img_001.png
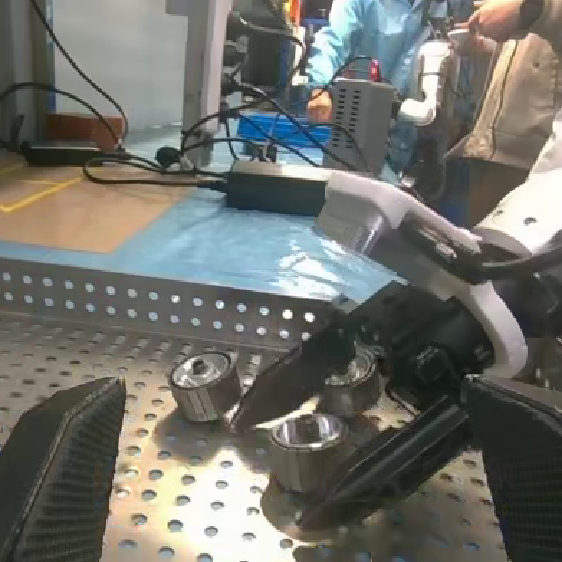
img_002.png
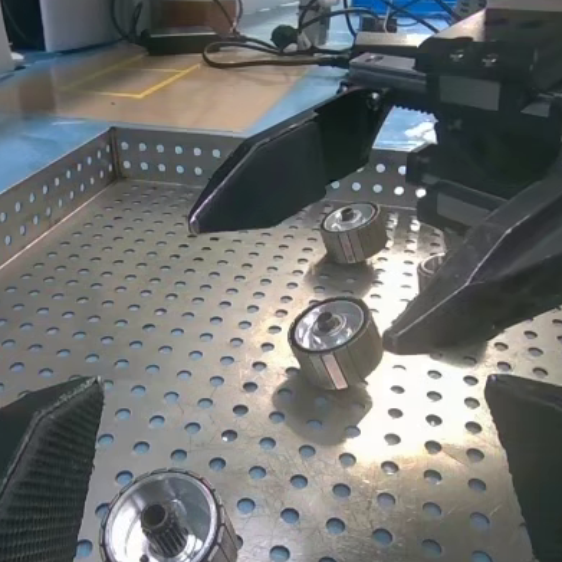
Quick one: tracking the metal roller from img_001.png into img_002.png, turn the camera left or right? Right
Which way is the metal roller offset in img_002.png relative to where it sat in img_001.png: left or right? Right
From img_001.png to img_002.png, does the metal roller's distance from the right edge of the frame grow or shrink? Shrink
